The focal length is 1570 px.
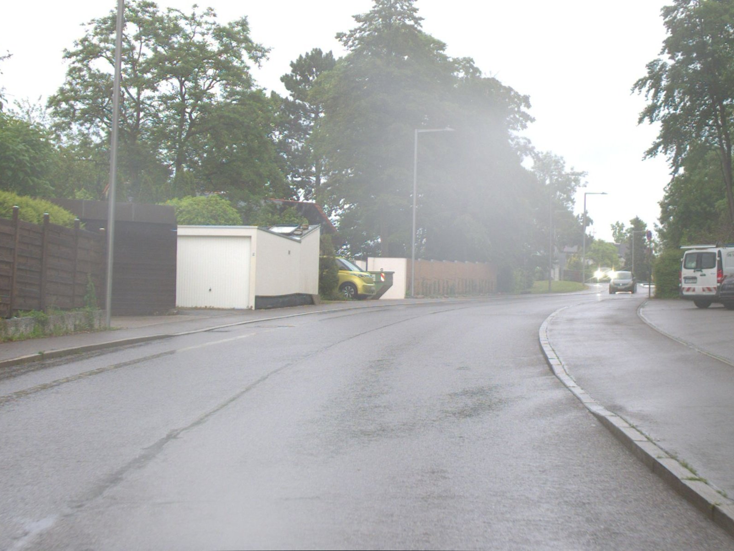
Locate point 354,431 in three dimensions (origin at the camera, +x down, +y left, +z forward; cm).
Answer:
(136, 11, 1386)

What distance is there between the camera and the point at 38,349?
24.1m

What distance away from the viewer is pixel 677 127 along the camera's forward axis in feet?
222

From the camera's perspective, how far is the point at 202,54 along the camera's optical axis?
245 ft

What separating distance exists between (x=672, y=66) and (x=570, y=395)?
175ft

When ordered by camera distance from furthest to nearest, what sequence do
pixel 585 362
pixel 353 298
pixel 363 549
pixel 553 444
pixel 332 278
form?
pixel 332 278 → pixel 353 298 → pixel 585 362 → pixel 553 444 → pixel 363 549

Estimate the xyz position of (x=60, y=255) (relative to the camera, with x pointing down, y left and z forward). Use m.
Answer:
(-0.37, 5.73, 29.29)

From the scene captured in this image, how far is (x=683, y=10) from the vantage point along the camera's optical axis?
69628 mm

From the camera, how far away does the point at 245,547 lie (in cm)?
839

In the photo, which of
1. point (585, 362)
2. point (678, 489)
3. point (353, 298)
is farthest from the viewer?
point (353, 298)

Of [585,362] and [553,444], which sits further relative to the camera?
[585,362]

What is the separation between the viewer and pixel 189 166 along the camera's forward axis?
76.9 meters

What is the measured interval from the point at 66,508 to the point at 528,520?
9.18 feet

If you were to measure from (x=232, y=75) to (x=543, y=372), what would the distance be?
54.8m

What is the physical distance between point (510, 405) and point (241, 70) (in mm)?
59770

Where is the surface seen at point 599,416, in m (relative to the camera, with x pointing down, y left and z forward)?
(1.38, -2.30, 15.58)

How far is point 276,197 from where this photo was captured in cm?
7808

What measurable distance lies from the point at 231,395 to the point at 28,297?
10.4 meters

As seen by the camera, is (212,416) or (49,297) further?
(49,297)

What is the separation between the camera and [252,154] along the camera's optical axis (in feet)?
252

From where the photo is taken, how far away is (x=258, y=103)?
76.5 m

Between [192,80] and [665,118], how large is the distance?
74.6 ft

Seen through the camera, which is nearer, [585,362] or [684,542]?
[684,542]
